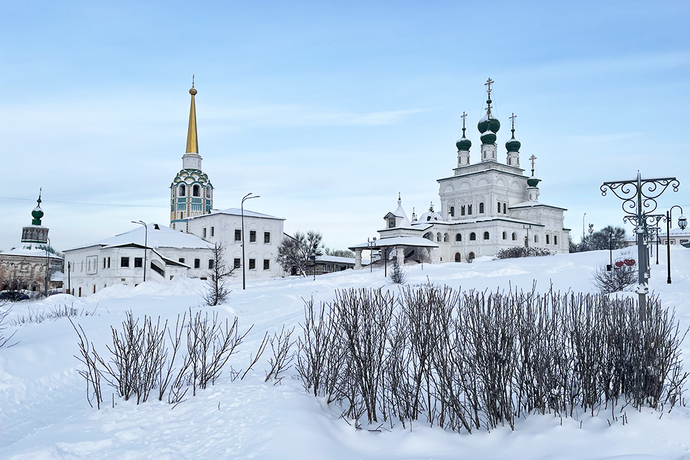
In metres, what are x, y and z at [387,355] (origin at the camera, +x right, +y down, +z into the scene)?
(0.66, 1.96, 7.96)

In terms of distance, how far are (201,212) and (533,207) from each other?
122 ft

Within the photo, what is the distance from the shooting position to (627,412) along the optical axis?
6727 millimetres

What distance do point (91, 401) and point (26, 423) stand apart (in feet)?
3.23

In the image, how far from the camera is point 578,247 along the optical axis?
7231cm

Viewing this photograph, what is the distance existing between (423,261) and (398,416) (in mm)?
44264

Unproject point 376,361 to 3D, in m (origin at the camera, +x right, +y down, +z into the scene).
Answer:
(0.46, 1.92, 7.44)

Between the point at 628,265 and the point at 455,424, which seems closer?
the point at 455,424

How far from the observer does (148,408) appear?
7.29 metres

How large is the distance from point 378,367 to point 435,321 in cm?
108

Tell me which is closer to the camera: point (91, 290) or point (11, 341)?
point (11, 341)

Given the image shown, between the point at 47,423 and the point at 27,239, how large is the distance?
7055cm

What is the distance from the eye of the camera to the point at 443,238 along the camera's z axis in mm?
56562

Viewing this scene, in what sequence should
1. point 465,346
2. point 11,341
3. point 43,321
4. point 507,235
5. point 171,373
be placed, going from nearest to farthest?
point 465,346 → point 171,373 → point 11,341 → point 43,321 → point 507,235

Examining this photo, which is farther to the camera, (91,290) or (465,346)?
(91,290)

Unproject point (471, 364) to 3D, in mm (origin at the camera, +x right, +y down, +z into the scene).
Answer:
(1734, 1842, 6977)

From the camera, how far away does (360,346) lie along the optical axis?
752cm

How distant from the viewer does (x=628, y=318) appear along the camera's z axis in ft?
24.0

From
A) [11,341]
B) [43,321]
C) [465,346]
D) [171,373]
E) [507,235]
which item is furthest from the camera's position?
[507,235]

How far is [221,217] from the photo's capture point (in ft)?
154

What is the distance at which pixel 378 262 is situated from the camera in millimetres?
47500

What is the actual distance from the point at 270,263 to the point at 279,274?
155cm

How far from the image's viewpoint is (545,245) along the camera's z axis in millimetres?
58625
